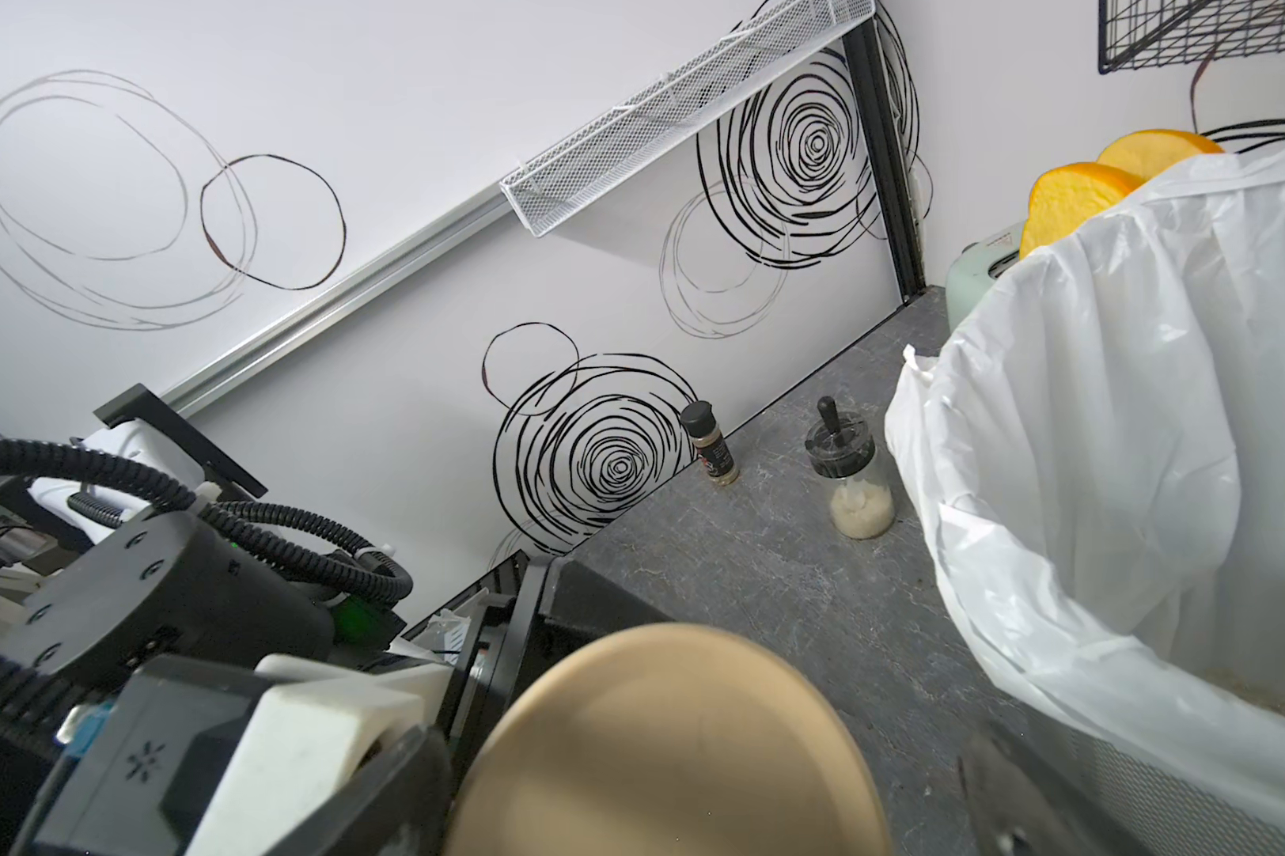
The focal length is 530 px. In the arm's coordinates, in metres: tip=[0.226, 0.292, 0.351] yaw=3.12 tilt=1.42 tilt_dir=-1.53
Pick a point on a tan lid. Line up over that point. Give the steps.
Tan lid: at (669, 786)
Where the gripper would land: (711, 749)
Gap right in the picture: about -0.009 m
Gap up in the picture: about -0.004 m
Picture right, in the arm's axes = (cos(yaw), sin(yaw)) = (cos(3.12), sin(3.12)) = (-1.000, 0.022)
Picture up, in the arm's axes = (-sin(yaw), cos(yaw)) = (-0.022, -1.000)
Move = gap right * picture right + gap up * picture up = -0.009 * (-1.000, 0.022) + (-0.004) * (-0.022, -1.000) = (0.009, 0.004) m
New position = tip + move = (0.226, 0.292) + (0.009, 0.004) = (0.235, 0.296) m
Length of the move = sqrt(0.009^2 + 0.004^2) = 0.010 m
Lined up before moving (within 0.02 m)? 0.010 < 0.02, so yes
